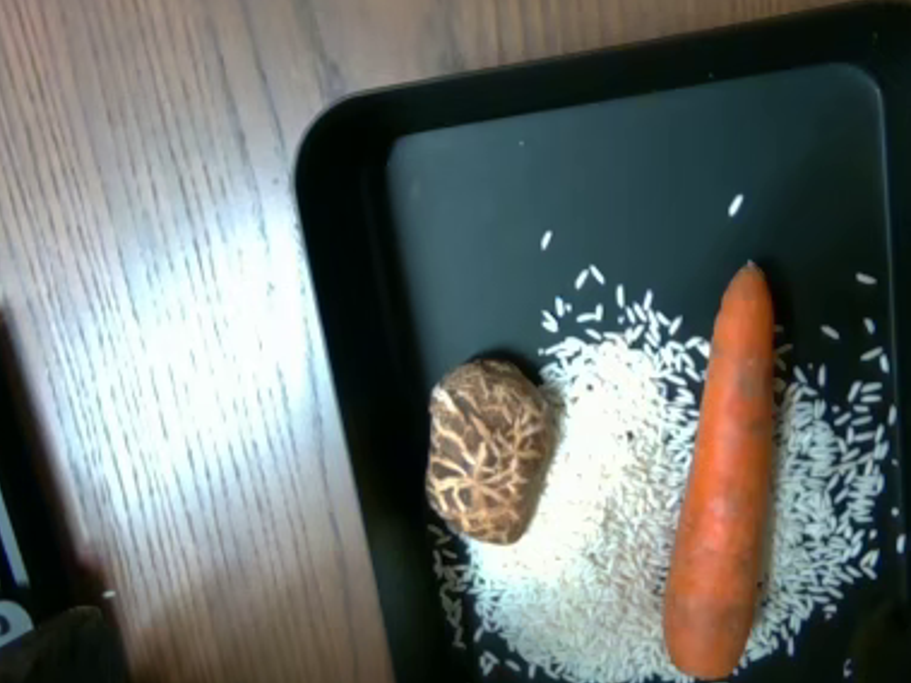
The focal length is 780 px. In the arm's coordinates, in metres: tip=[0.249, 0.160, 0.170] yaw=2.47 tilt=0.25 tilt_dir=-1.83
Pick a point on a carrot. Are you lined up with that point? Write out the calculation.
Carrot: at (715, 559)
Where the gripper would land: (540, 355)
Error right in the picture: about 0.058 m
Error up in the picture: about -0.060 m
Picture right, in the arm's axes = (cos(yaw), sin(yaw)) = (cos(2.47), sin(2.47)) = (-0.783, 0.622)
Picture up, in the arm's axes = (-sin(yaw), cos(yaw)) = (-0.622, -0.783)
Move = error right * picture right + error up * picture up = 0.058 * (-0.783, 0.622) + (-0.060) * (-0.622, -0.783) = (-0.008, 0.083) m
New position = tip + move = (0.249, 0.160) + (-0.008, 0.083) = (0.241, 0.243) m
Distance to move = sqrt((-0.008)^2 + 0.083^2) = 0.083 m
Lined up (within 0.02 m)? 0.083 >= 0.02, so no
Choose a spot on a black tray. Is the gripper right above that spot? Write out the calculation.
Black tray: at (806, 111)
Where the gripper would land: (540, 355)
Error right in the picture: about 0.079 m
Error up in the picture: about 0.078 m
Picture right, in the arm's axes = (cos(yaw), sin(yaw)) = (cos(2.47), sin(2.47)) = (-0.783, 0.622)
Picture up, in the arm's axes = (-sin(yaw), cos(yaw)) = (-0.622, -0.783)
Move = error right * picture right + error up * picture up = 0.079 * (-0.783, 0.622) + 0.078 * (-0.622, -0.783) = (-0.110, -0.012) m
New position = tip + move = (0.249, 0.160) + (-0.110, -0.012) = (0.139, 0.148) m
Distance to move = sqrt((-0.110)^2 + (-0.012)^2) = 0.111 m
Lined up (within 0.02 m)? 0.111 >= 0.02, so no
